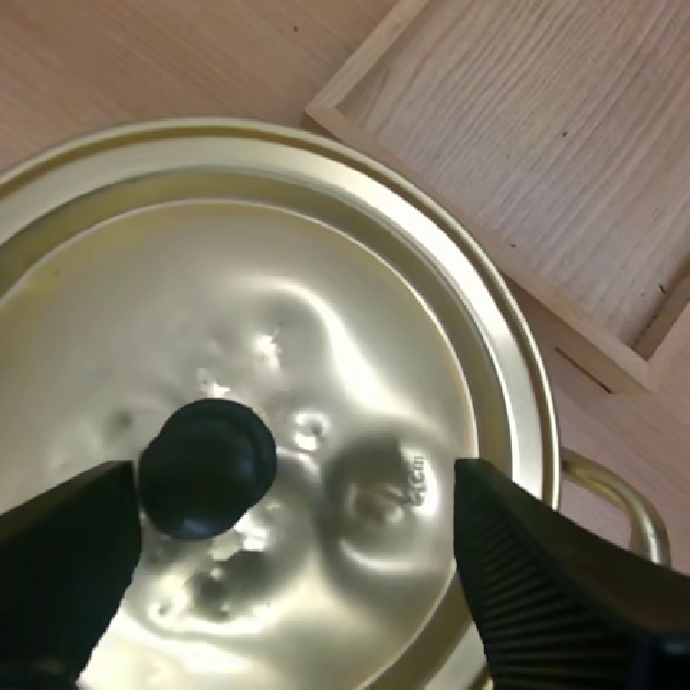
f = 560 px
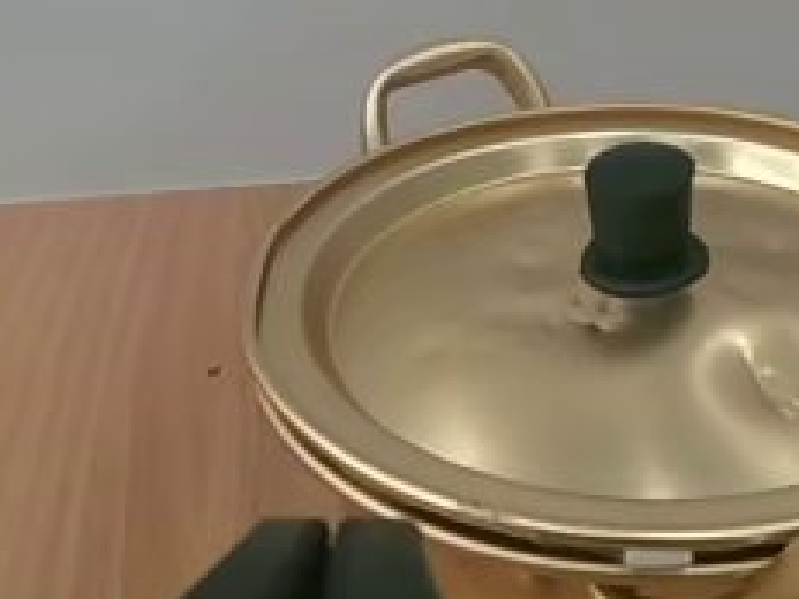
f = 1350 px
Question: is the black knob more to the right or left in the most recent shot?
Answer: Right.

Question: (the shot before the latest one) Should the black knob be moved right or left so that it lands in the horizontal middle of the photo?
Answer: Right.

